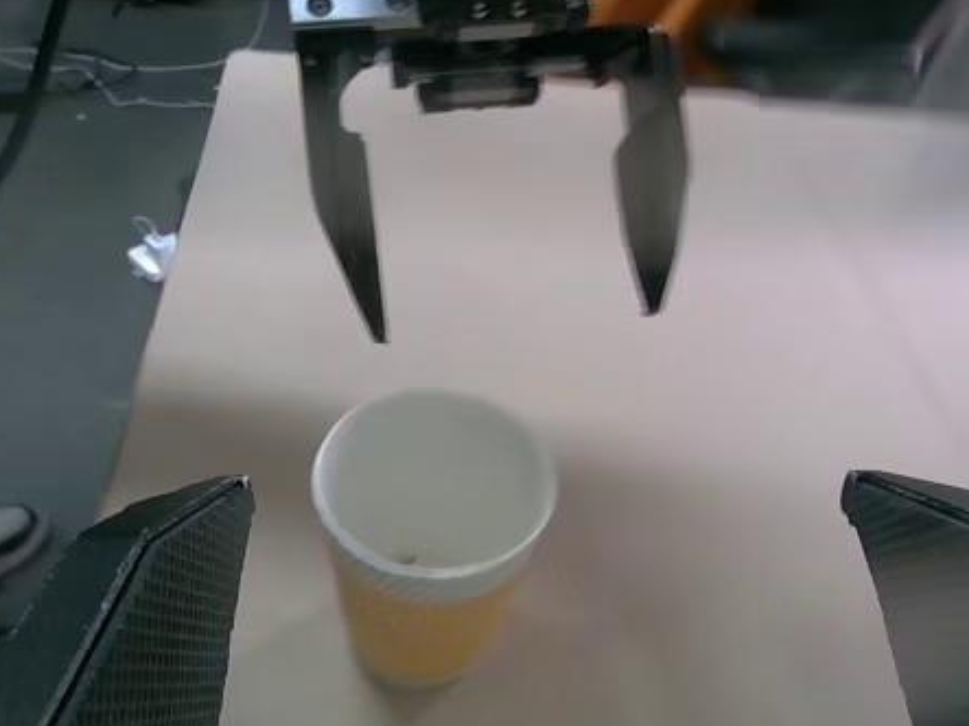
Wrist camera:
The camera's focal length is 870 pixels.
Work out how long the loose cup is. Round it. Reply in plain English.

I'd say 10 cm.

For a two-finger grasp, how wide is the loose cup? Round it. Reply in plain English.

7 cm

